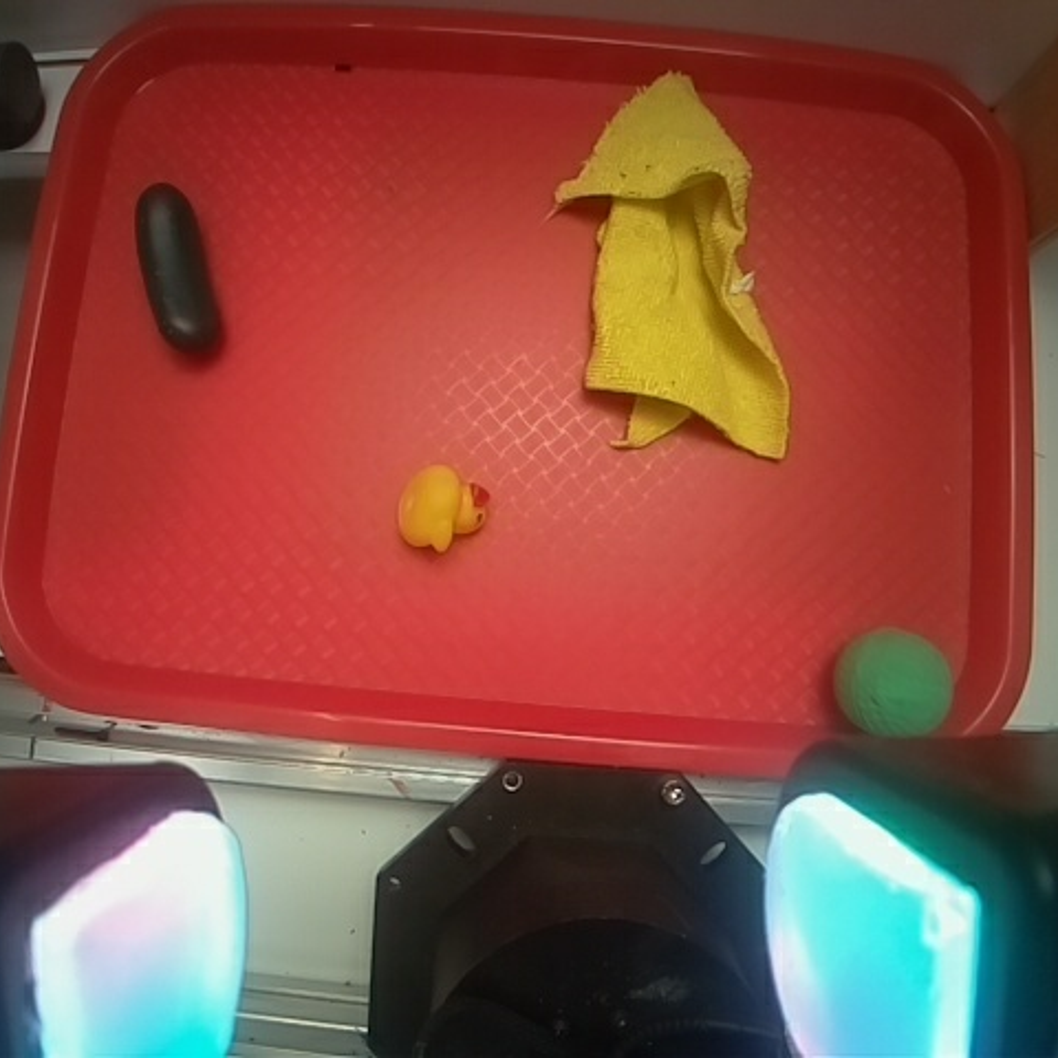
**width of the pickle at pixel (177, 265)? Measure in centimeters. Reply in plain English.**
The pickle at pixel (177, 265) has a width of 2.6 cm.

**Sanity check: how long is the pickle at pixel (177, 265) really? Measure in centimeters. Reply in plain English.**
A ruler laid along the pickle at pixel (177, 265) would read about 7.3 cm.

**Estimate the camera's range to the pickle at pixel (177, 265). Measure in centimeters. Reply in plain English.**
The picture puts the pickle at pixel (177, 265) at a depth of 29.5 cm.

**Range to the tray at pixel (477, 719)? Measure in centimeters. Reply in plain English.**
The depth of the tray at pixel (477, 719) is 28.8 cm.

